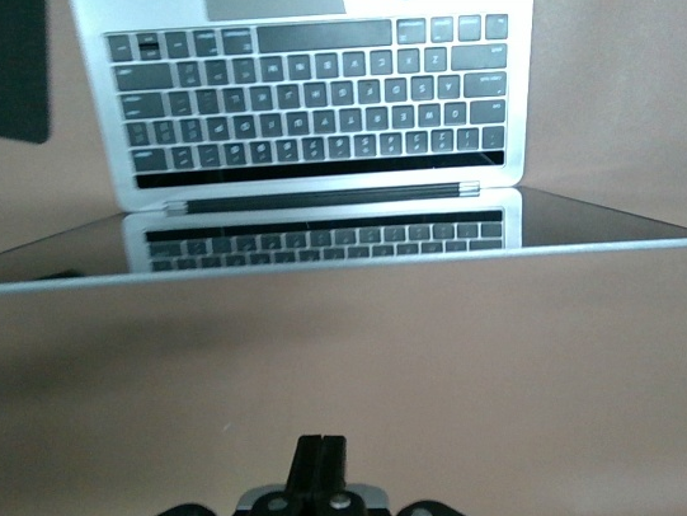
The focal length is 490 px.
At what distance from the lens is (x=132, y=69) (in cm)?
33.9

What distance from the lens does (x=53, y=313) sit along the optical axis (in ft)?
1.304

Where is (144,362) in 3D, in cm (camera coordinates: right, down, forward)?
(-16.8, 8.9, 41.4)

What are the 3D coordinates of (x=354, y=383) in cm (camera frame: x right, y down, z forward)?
(1.0, 11.0, 42.7)

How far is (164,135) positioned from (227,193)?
0.059 meters

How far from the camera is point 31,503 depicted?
1.492 ft

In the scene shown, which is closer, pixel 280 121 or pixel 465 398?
pixel 280 121

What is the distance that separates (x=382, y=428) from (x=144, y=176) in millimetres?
293

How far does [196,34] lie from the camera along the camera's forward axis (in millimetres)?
334

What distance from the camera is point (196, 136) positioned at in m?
0.354

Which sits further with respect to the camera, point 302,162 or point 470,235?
point 302,162

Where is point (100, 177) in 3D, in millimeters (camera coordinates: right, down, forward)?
(-178, -59, 366)

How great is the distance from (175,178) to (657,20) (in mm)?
360

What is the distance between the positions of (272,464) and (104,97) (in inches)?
13.21

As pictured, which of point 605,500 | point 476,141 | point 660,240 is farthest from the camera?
point 605,500

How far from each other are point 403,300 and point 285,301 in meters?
0.097

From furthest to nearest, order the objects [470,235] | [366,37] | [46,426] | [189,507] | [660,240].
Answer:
[46,426] → [366,37] → [470,235] → [660,240] → [189,507]

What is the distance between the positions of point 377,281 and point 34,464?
13.96 inches

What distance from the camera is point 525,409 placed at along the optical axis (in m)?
0.442

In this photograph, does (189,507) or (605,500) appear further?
(605,500)

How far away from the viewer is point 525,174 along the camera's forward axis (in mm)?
376

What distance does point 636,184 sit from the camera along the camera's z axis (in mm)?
381

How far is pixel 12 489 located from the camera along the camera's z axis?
0.449 metres
